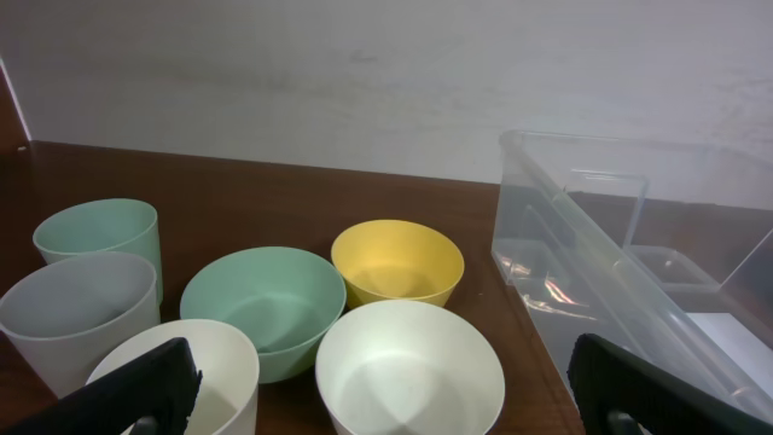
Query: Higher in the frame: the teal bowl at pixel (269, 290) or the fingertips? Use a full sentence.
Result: The teal bowl at pixel (269, 290) is higher in the frame.
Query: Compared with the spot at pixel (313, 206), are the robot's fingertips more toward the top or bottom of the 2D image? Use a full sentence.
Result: The robot's fingertips are closer to the bottom edge than the spot at pixel (313, 206).
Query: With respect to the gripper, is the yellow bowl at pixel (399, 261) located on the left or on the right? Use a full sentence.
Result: The lateral correction needed for the yellow bowl at pixel (399, 261) is to the right.
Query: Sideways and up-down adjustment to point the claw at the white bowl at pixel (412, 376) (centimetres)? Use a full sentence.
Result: The horizontal and vertical correction to target the white bowl at pixel (412, 376) is 1.9 cm to the right and 15.9 cm down.
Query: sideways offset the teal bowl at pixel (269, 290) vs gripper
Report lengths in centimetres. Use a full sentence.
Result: The side-to-side move that centers the gripper on the teal bowl at pixel (269, 290) is 10.4 cm to the left.
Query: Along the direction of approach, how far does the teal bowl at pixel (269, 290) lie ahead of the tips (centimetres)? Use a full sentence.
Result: In the pointing direction, the distance still to close between the jaws and the teal bowl at pixel (269, 290) is 21.3 cm.
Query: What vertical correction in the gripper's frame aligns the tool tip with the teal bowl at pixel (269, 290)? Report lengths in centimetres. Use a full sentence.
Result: The up/down move of the end effector in its own frame that lines it up with the teal bowl at pixel (269, 290) is 13.8 cm down.
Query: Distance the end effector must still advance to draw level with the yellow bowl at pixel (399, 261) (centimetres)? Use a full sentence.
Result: Along where the gripper points, the separation between its tips and the yellow bowl at pixel (399, 261) is 27.7 cm.
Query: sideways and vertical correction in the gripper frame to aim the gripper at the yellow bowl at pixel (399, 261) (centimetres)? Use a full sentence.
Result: To line the gripper up with the yellow bowl at pixel (399, 261) in its own frame, it should move 1.2 cm to the right and 14.8 cm down.
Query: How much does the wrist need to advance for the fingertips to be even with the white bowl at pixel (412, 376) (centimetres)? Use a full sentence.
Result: The remaining forward travel before the fingers are even with the white bowl at pixel (412, 376) is 13.7 cm.
